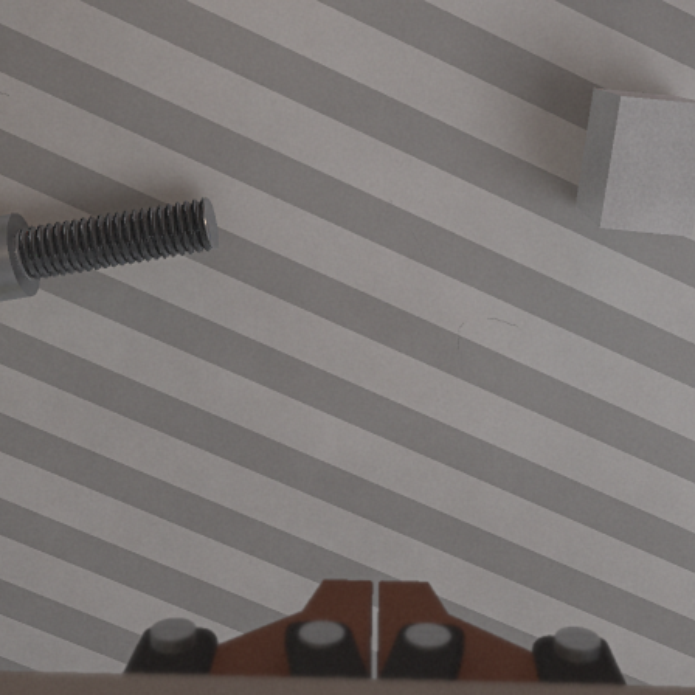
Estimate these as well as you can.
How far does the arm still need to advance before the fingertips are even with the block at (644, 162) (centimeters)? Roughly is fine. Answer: About 18 cm, forward only.
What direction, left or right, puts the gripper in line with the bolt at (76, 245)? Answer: For the bolt at (76, 245), it's left.
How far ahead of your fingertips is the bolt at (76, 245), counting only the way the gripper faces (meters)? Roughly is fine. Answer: Estimated 0.20 m.
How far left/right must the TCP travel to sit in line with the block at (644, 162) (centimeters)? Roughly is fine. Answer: It's 7 cm to the right.
